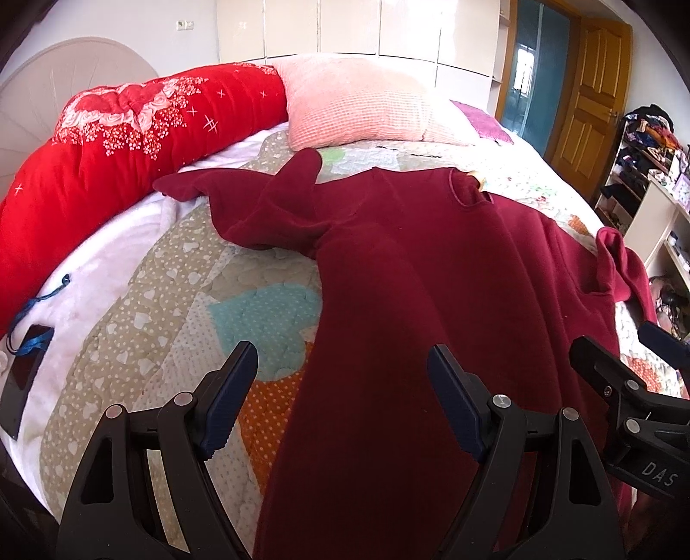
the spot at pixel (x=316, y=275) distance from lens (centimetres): 22.7
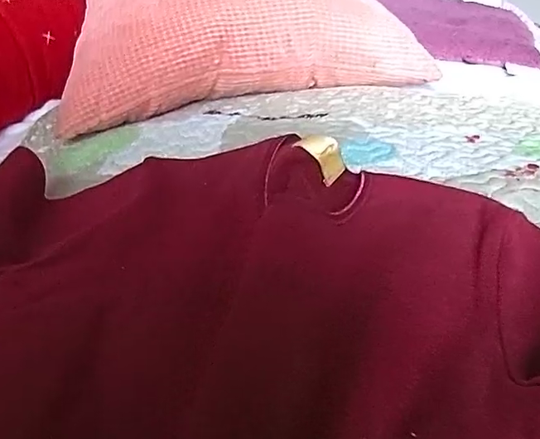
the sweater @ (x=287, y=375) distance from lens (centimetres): 20.8
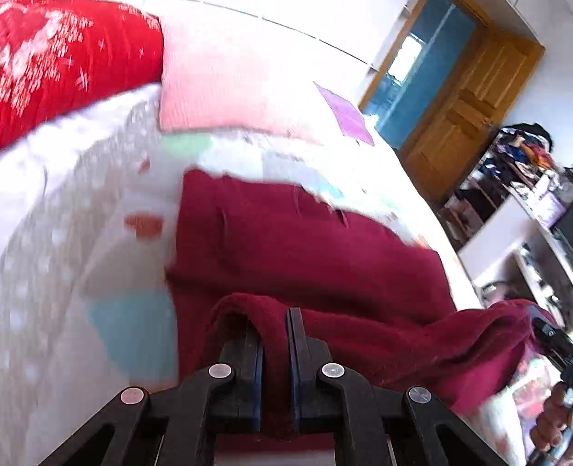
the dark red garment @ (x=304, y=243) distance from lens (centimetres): 31.9
